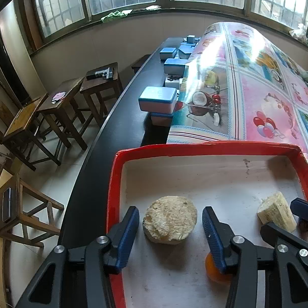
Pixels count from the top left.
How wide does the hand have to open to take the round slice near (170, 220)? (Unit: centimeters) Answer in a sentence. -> A grasp on the round slice near (170, 220) requires a jaw opening of about 3.7 cm.
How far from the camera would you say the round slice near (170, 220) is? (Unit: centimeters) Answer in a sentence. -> The camera is separated from the round slice near (170, 220) by 10.2 cm.
